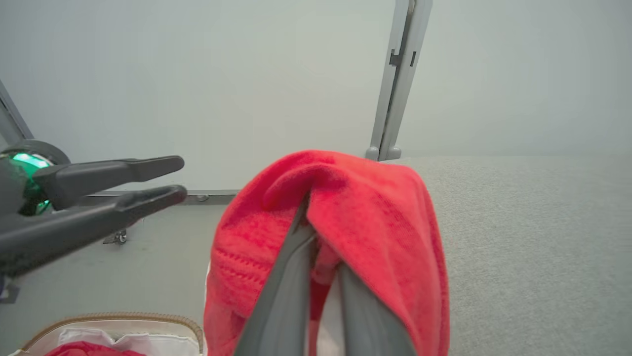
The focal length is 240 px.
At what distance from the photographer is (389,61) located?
588mm

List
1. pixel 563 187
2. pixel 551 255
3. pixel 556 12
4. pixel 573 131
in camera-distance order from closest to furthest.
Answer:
1. pixel 551 255
2. pixel 563 187
3. pixel 556 12
4. pixel 573 131

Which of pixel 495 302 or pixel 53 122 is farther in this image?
pixel 53 122

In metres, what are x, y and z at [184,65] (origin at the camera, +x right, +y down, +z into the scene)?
(-0.304, -0.261, 0.555)

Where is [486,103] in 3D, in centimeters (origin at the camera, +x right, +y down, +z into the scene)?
(46.7, -20.4, 65.4)

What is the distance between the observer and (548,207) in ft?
1.039

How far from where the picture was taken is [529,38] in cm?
56.0

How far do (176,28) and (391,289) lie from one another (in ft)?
2.138

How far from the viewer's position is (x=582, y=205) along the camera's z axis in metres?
0.320

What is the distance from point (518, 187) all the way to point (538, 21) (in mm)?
478

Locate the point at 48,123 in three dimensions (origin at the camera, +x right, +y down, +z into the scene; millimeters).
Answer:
(-706, -143, 602)

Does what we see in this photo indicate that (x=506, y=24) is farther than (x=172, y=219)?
No

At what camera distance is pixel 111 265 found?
618mm

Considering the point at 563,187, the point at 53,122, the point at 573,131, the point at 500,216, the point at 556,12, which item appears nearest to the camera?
the point at 500,216

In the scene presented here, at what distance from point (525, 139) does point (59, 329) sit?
46.32 inches

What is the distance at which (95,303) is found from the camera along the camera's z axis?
53.7cm

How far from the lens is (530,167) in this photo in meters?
0.411

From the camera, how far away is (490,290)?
0.756 feet

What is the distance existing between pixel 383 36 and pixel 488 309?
0.560 m

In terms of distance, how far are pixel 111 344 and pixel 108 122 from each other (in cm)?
52.2

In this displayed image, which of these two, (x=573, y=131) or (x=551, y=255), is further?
(x=573, y=131)

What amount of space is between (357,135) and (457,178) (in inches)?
13.79

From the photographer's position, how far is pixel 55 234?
0.100 m
